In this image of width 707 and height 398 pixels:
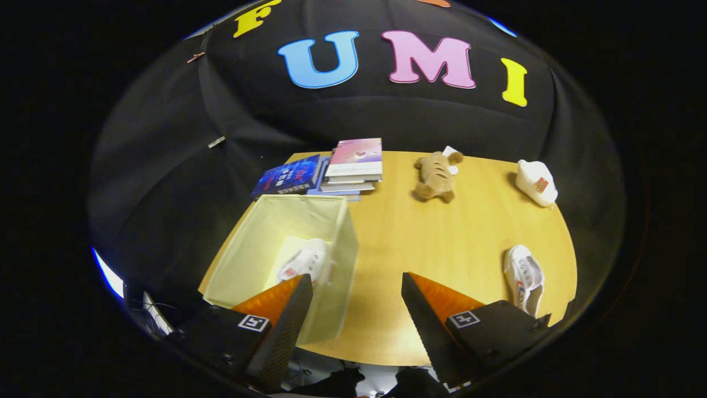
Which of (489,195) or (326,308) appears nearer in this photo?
(326,308)

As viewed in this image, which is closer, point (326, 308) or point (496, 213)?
point (326, 308)

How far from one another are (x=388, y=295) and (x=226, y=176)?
98.2cm

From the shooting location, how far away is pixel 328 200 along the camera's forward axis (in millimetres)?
321

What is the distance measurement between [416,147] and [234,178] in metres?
0.957

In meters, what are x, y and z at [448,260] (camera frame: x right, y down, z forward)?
(0.211, 0.156, 0.351)

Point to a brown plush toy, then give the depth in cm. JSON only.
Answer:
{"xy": [436, 175], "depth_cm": 48.9}

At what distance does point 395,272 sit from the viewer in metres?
0.357

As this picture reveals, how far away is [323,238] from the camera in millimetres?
412

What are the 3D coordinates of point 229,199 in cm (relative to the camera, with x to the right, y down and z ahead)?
(-68.2, -0.5, 85.2)

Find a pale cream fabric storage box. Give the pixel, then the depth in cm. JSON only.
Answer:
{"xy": [330, 221], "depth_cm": 36.1}

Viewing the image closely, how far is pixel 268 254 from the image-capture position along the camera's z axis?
0.375 meters

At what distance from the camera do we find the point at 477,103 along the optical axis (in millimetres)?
528

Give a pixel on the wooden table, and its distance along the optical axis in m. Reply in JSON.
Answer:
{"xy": [421, 249], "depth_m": 0.391}

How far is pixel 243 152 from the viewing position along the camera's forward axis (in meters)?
0.844

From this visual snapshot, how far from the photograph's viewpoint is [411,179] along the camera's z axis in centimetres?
59.7

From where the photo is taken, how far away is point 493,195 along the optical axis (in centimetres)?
47.2

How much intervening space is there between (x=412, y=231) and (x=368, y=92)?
0.594 m

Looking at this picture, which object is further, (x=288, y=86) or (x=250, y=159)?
(x=250, y=159)

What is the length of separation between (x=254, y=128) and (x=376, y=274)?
0.922 m
